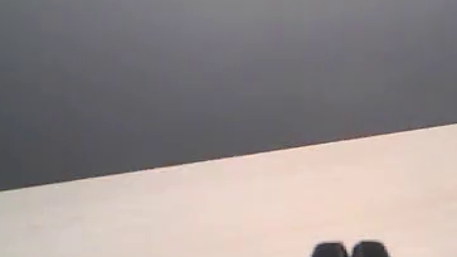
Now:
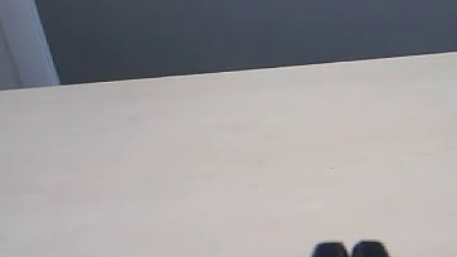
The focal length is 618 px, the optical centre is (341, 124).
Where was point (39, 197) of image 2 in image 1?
out of view
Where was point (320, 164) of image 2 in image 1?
out of view
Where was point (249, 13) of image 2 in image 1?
[156, 109]
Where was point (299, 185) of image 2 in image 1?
out of view
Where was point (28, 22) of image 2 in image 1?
out of view
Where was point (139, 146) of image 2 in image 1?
out of view
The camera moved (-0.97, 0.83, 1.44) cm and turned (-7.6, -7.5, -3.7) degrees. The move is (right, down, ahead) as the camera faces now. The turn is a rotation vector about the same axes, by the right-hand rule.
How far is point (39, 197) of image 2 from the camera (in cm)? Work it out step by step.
Same point in image 1: out of view, so can't triangulate
Depth ≈ 50.0 cm
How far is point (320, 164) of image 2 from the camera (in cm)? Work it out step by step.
Same point in image 1: out of view, so can't triangulate
Depth ≈ 51.9 cm
